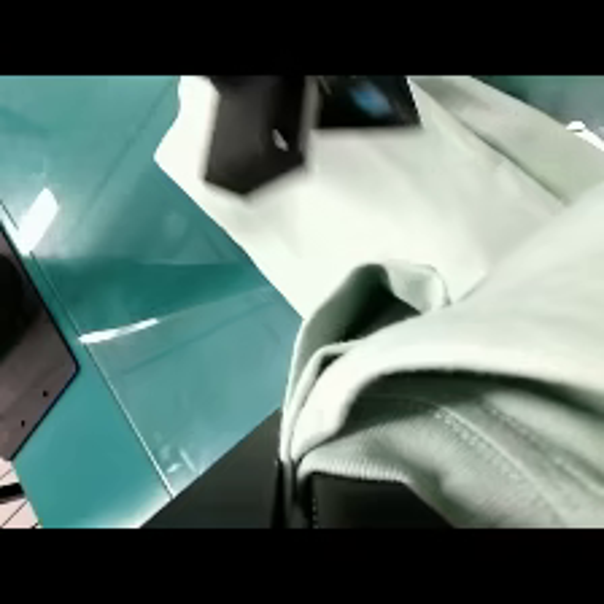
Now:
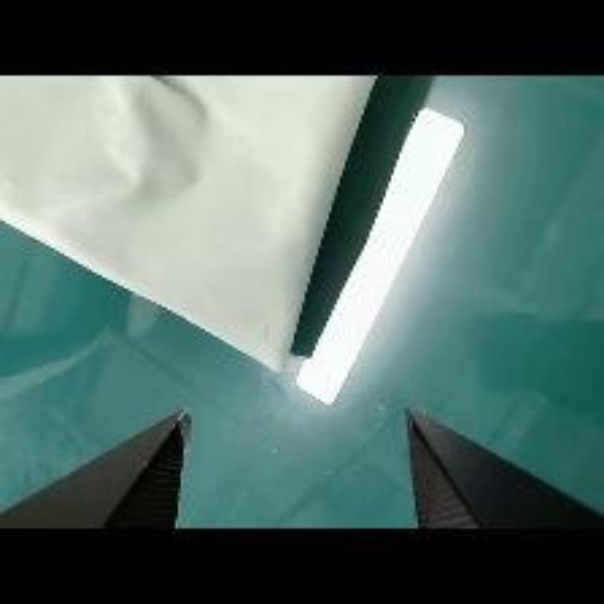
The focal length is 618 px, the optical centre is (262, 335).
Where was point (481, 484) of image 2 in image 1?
on the gripper
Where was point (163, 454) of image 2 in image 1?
on the gripper
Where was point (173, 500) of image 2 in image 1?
on the gripper
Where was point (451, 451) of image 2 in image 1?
on the gripper
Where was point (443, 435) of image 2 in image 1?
on the gripper
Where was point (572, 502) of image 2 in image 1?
on the gripper
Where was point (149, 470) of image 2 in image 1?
on the gripper
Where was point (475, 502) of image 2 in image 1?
on the gripper
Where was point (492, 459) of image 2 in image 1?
on the gripper
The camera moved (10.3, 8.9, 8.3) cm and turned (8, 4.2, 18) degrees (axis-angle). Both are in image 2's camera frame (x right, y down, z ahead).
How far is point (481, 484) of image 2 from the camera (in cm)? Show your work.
Match in image 1: it moves with the camera, so can't triangulate
Estimated depth ≈ 12.4 cm
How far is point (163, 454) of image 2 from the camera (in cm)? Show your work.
Match in image 1: it moves with the camera, so can't triangulate
Estimated depth ≈ 14.4 cm
